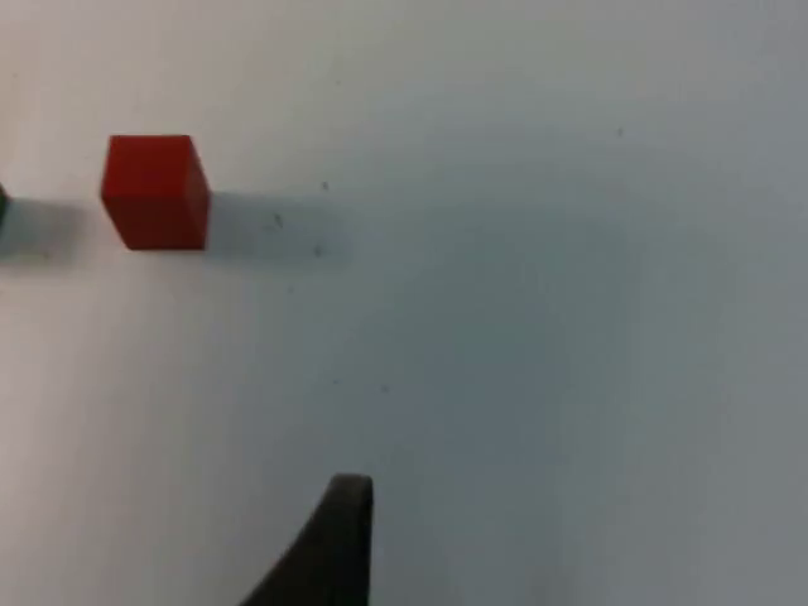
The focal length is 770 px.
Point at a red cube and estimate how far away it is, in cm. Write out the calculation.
Location: (155, 190)
Edges: (155, 135), (155, 249)
Size in the image = 249 - 135 = 114 px
True size ~ 7.0 cm
Distance from the camera = focal length * true size / size in the image = 770 * 7.0 / 114 = 47.3 cm
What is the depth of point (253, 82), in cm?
57.4
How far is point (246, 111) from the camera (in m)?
0.558
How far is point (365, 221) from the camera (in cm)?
50.5
